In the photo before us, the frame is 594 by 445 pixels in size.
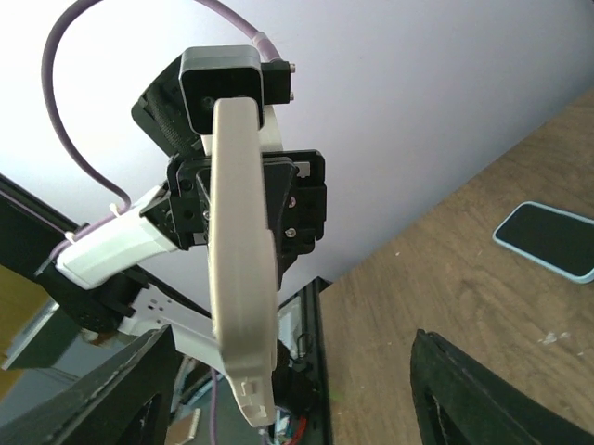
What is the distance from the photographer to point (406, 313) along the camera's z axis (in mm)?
589

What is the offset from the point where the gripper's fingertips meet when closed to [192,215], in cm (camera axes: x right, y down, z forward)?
(-7.1, -3.9, 15.1)

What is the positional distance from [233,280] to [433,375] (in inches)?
1.86

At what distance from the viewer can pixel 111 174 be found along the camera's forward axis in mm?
742

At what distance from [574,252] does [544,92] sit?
0.387 meters

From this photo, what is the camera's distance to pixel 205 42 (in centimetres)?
61.7

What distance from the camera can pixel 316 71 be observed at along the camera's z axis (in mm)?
648

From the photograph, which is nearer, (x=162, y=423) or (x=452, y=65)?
(x=162, y=423)

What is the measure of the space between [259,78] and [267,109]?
3.7 cm

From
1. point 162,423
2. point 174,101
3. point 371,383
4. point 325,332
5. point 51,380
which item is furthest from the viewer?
point 51,380

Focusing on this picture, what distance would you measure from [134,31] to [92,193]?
0.345 meters

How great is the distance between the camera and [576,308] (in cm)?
40.4

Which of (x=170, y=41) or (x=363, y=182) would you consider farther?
(x=363, y=182)

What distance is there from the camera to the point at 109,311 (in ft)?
1.563

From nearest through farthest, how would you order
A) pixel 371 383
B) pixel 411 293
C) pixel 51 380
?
pixel 371 383 → pixel 411 293 → pixel 51 380

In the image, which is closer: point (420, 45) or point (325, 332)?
point (420, 45)

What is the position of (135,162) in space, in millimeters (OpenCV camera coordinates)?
(-324, -121, 729)

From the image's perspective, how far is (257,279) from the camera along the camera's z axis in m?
0.074

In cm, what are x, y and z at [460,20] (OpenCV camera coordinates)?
(28.1, -34.3, 60.9)

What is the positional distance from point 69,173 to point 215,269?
813 mm

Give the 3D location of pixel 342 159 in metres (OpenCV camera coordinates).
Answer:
(0.097, -0.127, 0.734)

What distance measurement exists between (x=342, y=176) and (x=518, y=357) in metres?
0.449

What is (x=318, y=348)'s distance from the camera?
695mm

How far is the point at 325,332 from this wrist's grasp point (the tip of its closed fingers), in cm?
65.1

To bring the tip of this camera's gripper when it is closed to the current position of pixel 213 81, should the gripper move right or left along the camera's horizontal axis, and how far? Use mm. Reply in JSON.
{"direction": "left", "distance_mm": 45}

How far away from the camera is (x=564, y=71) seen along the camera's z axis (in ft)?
2.136

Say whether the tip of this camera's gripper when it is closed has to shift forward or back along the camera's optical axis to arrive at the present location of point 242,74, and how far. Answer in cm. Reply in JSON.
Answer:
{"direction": "forward", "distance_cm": 9.3}
